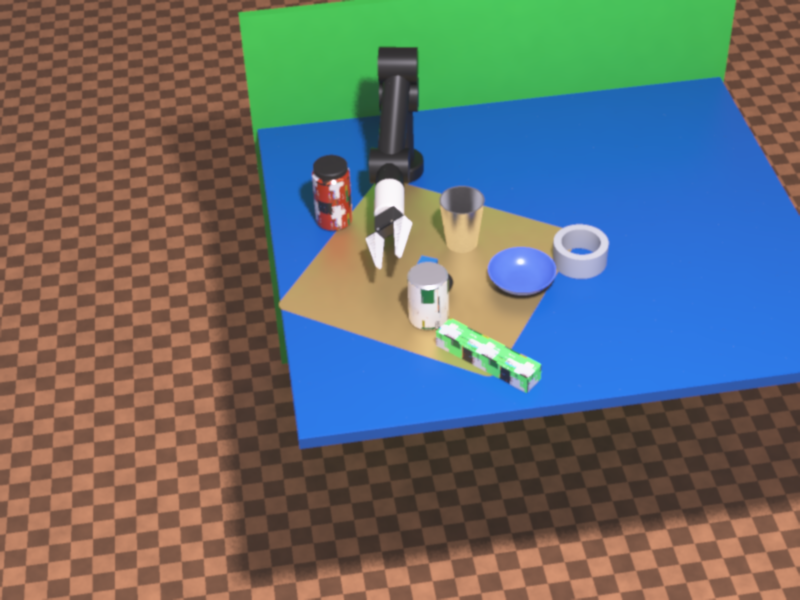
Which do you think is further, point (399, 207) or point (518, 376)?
point (399, 207)

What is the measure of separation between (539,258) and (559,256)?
0.042m

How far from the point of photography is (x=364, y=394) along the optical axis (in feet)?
8.186

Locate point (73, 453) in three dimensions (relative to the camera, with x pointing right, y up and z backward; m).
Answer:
(-0.787, -0.370, -3.391)

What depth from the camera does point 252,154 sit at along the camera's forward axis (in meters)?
4.248

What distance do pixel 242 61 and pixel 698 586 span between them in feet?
7.893

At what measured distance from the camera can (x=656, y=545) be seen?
3.140 meters

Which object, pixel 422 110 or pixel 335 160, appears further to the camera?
pixel 422 110

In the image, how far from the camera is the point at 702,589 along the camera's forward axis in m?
3.051

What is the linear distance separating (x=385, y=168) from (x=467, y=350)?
44.7 centimetres

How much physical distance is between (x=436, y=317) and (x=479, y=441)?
86.2 cm

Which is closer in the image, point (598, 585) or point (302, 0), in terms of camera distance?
point (598, 585)

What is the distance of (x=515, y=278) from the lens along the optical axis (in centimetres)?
270.0

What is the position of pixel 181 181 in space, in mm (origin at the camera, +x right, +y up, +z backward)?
(-646, 350, -4161)

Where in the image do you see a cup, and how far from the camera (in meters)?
[461,217], 2.689 meters

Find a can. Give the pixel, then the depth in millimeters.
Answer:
(428, 295), 2544 millimeters

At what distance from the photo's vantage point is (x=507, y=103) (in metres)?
3.134

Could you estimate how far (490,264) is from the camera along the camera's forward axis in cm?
269.0

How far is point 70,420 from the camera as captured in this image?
3470 mm
